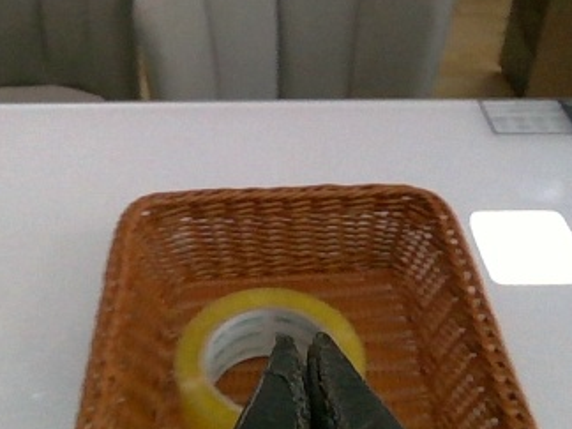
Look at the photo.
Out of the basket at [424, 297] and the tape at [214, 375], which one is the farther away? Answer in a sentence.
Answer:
Between the basket at [424, 297] and the tape at [214, 375], the greater distance from the camera belongs to the basket.
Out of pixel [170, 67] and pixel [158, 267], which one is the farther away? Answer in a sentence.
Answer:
Between pixel [170, 67] and pixel [158, 267], the greater distance from the camera belongs to pixel [170, 67].
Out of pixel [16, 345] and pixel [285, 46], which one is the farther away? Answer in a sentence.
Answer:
Between pixel [16, 345] and pixel [285, 46], the greater distance from the camera belongs to pixel [285, 46].
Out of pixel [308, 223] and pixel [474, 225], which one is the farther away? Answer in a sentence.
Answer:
Between pixel [308, 223] and pixel [474, 225], the greater distance from the camera belongs to pixel [474, 225].
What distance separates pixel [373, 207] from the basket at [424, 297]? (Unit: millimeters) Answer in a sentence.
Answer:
The Euclidean distance from pixel [373, 207] to the basket at [424, 297] measures 79 millimeters.
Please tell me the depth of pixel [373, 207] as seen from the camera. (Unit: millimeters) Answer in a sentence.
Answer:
Judging by eye, pixel [373, 207] is 536 millimeters from the camera.
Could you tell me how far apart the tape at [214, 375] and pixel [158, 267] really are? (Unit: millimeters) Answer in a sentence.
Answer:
The segment joining the tape at [214, 375] and pixel [158, 267] has a length of 114 millimeters.
